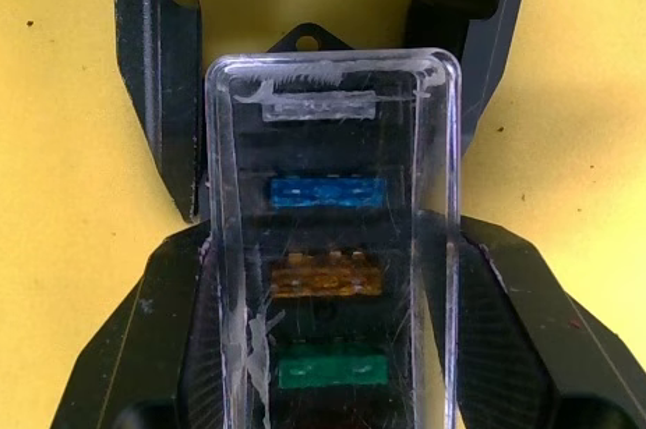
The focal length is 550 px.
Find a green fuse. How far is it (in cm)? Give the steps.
Position in the image: (310, 367)
Opposite edges: (277, 368), (386, 363)
Apparent size = sqrt((386 - 277)**2 + (368 - 363)**2) = 109 px
Real size ~ 1.8 cm
Depth = focal length * real size / apparent size = 550 * 1.8 / 109 = 9.1 cm
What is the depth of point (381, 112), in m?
0.090
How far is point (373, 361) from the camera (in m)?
0.088
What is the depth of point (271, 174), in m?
0.091
